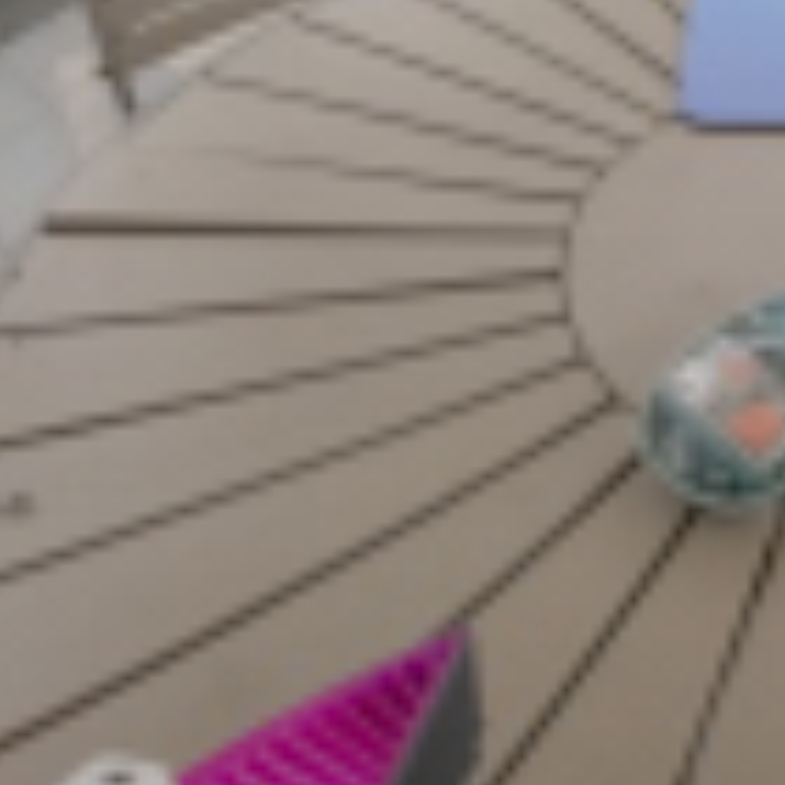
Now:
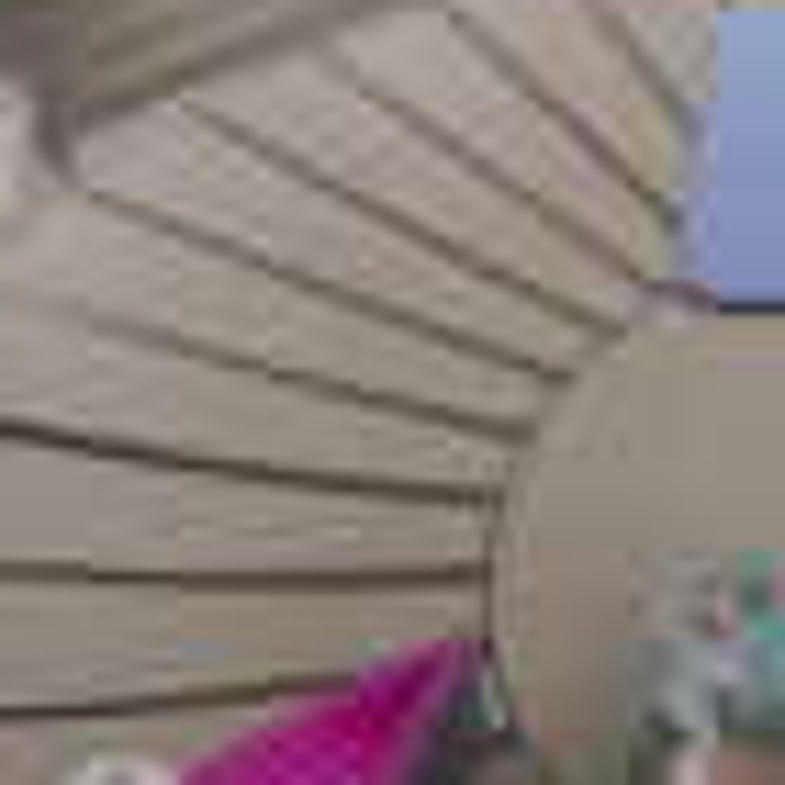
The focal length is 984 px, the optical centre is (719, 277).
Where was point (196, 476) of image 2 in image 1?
[347, 243]
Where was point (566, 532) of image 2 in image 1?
[610, 255]
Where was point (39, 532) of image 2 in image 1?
[224, 289]
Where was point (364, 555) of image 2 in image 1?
[476, 274]
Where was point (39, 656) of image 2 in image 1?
[234, 360]
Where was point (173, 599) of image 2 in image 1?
[340, 313]
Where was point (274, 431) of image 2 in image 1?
[403, 212]
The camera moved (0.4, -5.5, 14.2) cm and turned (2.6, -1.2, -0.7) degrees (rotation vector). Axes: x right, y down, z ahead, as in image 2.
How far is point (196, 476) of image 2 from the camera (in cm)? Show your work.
In image 1: (347, 243)
Lens distortion: too large to triangulate
Estimated depth: about 24.9 cm
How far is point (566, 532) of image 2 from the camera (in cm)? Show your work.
In image 1: (610, 255)
Lens distortion: too large to triangulate
Estimated depth: about 23.7 cm
